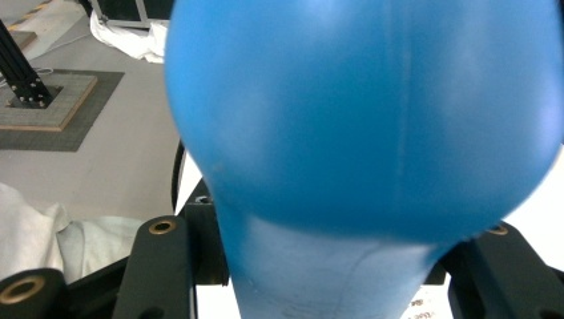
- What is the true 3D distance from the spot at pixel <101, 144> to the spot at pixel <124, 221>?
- 95.2 centimeters
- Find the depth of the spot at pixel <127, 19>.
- 170.6 centimeters
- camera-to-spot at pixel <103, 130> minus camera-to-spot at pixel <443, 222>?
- 122.9 centimeters
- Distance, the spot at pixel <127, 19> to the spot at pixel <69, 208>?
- 122.9 centimeters
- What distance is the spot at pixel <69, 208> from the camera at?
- 102.1 centimeters
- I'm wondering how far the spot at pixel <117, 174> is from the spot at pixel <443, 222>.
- 127.4 centimeters
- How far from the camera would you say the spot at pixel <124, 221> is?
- 44.5 centimeters
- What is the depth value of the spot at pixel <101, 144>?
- 122.5 centimeters
